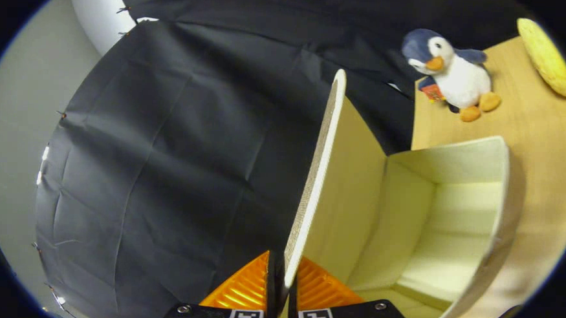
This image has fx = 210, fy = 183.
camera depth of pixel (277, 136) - 75.9 cm
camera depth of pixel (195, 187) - 67.5 cm
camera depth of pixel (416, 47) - 27.1 cm
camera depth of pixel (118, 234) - 57.9 cm
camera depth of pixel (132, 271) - 54.9 cm
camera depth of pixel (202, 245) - 62.9 cm
